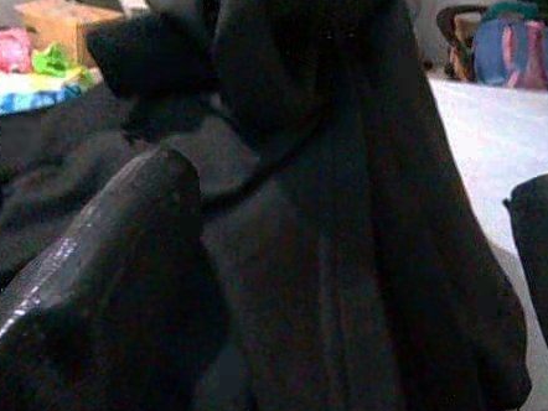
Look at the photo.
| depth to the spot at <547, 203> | 8.6 centimeters |
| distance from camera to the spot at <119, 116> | 18.5 centimeters |
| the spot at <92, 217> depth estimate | 7.6 centimeters |
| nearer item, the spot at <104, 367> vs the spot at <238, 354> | the spot at <104, 367> |
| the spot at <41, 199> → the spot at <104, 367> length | 9.1 centimeters |
